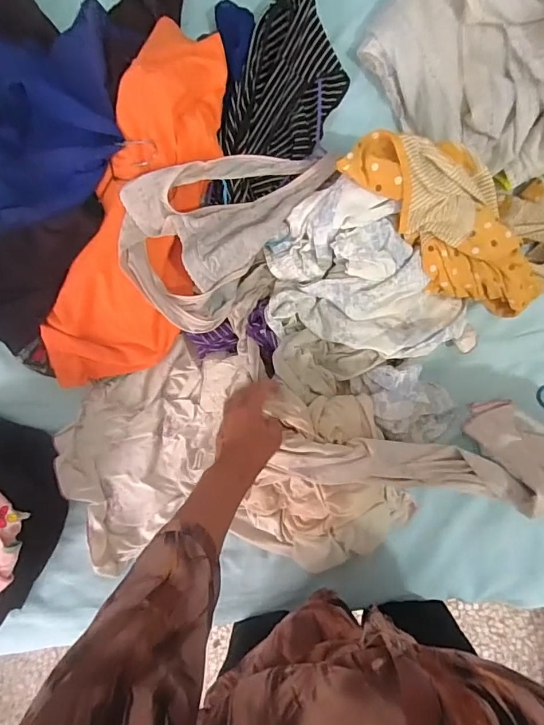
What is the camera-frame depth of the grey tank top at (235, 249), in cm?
63.5
